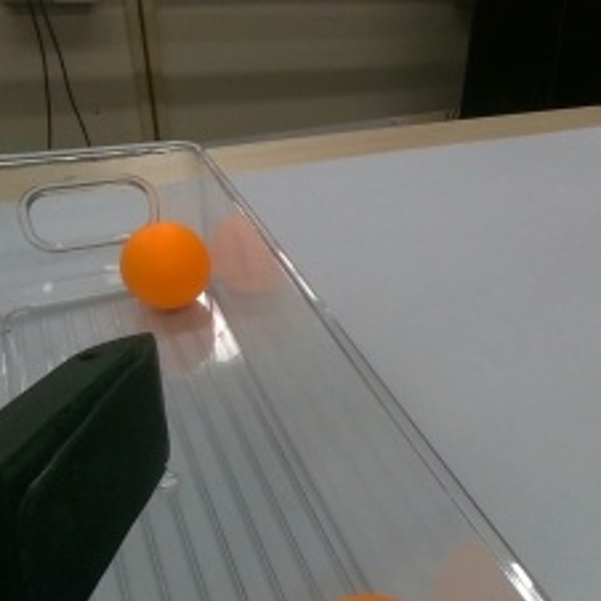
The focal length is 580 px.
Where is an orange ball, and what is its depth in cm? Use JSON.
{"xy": [166, 261], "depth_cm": 25.5}
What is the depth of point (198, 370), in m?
0.249
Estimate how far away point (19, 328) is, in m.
0.257
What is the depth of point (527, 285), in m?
0.329
